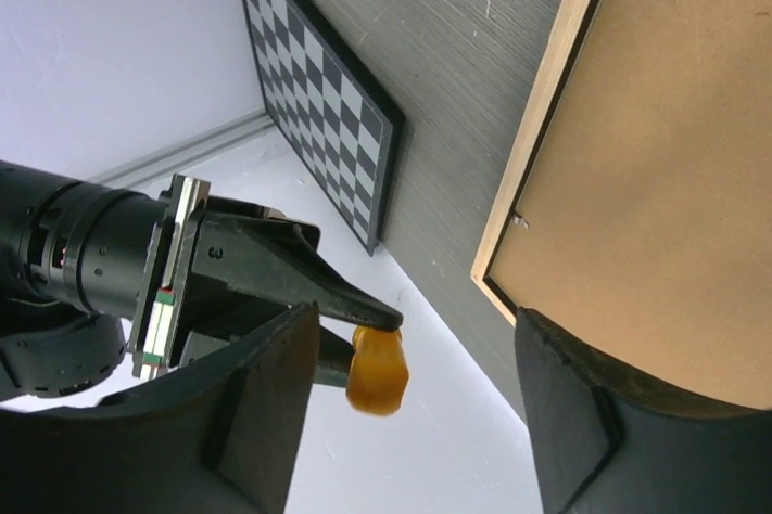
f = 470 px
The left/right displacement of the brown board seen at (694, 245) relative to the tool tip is 14.3 cm right.
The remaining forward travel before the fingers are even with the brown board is 7.8 cm.
